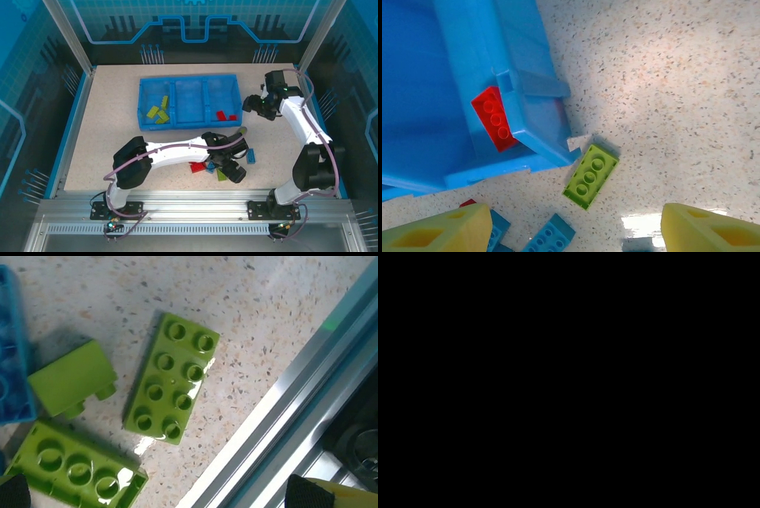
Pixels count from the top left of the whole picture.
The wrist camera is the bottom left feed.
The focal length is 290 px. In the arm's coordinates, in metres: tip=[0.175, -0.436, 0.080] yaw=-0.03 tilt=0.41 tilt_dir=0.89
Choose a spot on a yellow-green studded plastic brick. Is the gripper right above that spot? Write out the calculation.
Yellow-green studded plastic brick: at (172, 378)
Spot straight below the gripper: (128, 435)
Offset right in the picture ≈ 0.023 m
Offset up in the picture ≈ 0.030 m
Picture right, in the arm's axes = (cos(yaw), sin(yaw)) = (cos(-0.03), sin(-0.03)) = (1.000, -0.030)
Picture up, in the arm's axes = (-sin(yaw), cos(yaw)) = (0.030, 1.000)
Move = offset right × picture right + offset up × picture up = 0.023 × (1.000, -0.030) + 0.030 × (0.030, 1.000) = (0.024, 0.029) m
New position = tip + move = (0.175, -0.436) + (0.024, 0.029) = (0.199, -0.407) m
Distance to move = √(0.024² + 0.029²) = 0.038 m
Lined up (within 0.02 m)? 0.038 ≥ 0.02, so no
